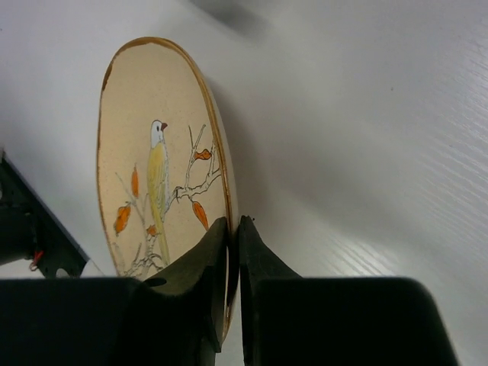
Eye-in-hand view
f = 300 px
(1) how far left or right do the fingers have to go to be in line with the round tan-faced plate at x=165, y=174
Use a full sentence.
Solution: The sideways correction needed to align the end effector with the round tan-faced plate is 5.0 cm to the left.
(2) Tell me how much farther the gripper must advance to line up with the round tan-faced plate. Use a full sentence.
Solution: Measured along the approach axis, the fingertips are short of the round tan-faced plate by 5.9 cm.
